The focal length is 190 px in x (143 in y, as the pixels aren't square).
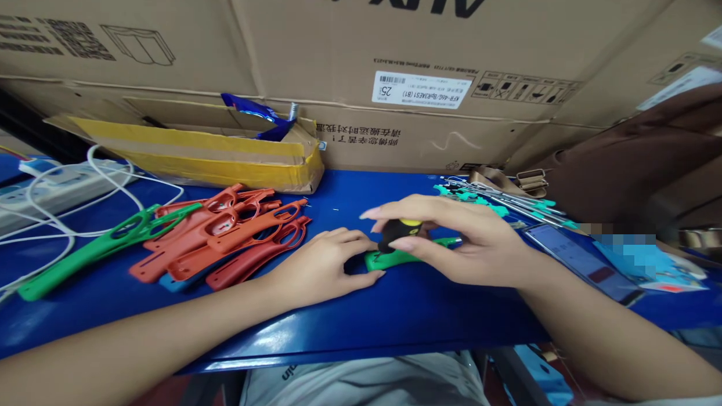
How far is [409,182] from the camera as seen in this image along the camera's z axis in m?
0.44

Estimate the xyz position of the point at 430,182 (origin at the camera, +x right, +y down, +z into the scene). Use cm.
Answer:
(16.5, -6.3, 43.4)

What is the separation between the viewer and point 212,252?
9.37 inches

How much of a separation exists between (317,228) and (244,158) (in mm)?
169

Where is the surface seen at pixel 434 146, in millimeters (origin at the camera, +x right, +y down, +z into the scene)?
(154, -155, 381)

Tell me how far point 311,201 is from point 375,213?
25.0 centimetres

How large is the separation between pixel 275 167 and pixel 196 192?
0.639 feet

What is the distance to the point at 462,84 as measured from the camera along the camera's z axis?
27.3 cm

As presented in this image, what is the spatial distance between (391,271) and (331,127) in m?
0.33

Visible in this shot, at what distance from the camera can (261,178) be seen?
0.31 metres

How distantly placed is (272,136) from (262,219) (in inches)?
6.12

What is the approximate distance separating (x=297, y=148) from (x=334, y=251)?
18.0 cm

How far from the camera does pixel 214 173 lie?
11.77 inches

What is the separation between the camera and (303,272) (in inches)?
7.39

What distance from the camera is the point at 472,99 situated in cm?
29.0

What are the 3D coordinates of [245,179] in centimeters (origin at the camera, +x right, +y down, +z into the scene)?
(-18.8, -5.1, 31.1)

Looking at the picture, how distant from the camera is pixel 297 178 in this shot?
30.3cm

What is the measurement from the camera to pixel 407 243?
0.13 meters
